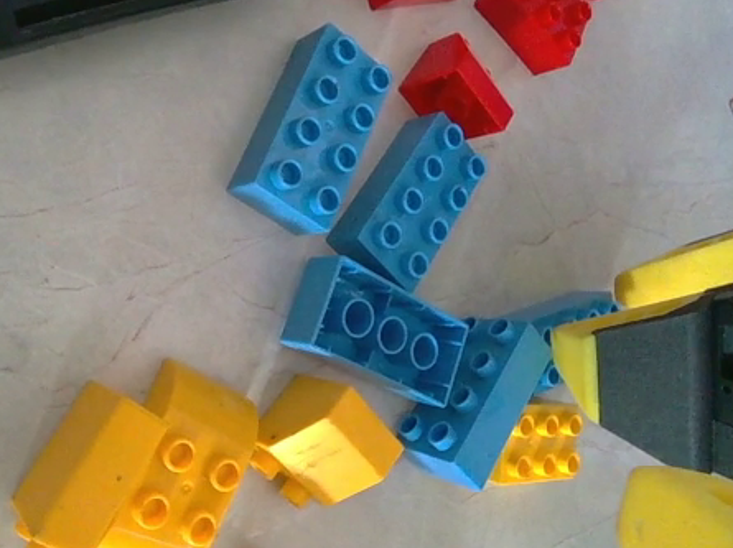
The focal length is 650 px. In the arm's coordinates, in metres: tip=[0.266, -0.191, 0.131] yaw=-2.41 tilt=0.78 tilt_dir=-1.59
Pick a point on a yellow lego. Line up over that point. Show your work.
Yellow lego: pixel (322, 436)
Where the gripper would land: (116, 423)
Error right in the image ≈ 0.064 m
Error up in the image ≈ -0.011 m
Image right, in the arm's axes = (cos(yaw), sin(yaw)) = (cos(-2.41), sin(-2.41)) = (-0.744, -0.668)
Image up, in the arm's axes = (-sin(yaw), cos(yaw)) = (0.668, -0.744)
Move = error right × image right + error up × image up = 0.064 × (-0.744, -0.668) + (-0.011) × (0.668, -0.744) = (-0.055, -0.035) m
Goal = tip + move = (0.266, -0.191) + (-0.055, -0.035) = (0.211, -0.226) m
Distance to move = √((-0.055)² + (-0.035)²) = 0.065 m
Already lined up (within 0.02 m)? 0.065 ≥ 0.02, so no
